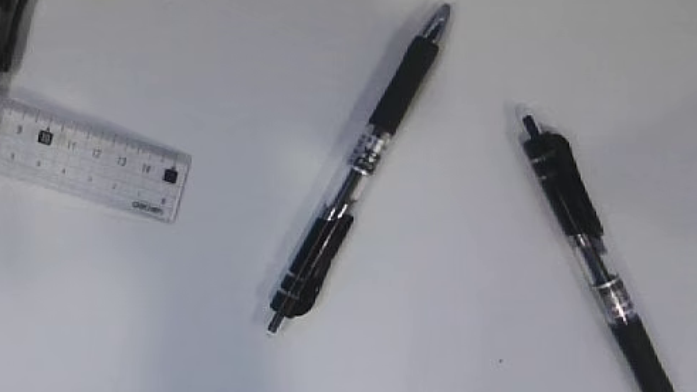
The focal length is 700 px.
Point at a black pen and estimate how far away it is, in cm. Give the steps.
Position in the image: (303, 280)
Edges: (284, 318), (440, 6)
Size in pixels = sqrt((440 - 284)^2 + (318 - 6)^2) = 349 px
True size ≈ 13.8 cm
Depth = focal length * true size / size in pixels = 700 * 13.8 / 349 = 27.7 cm
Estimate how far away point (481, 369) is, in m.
0.298
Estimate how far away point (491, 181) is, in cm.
28.8
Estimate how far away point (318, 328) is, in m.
0.296
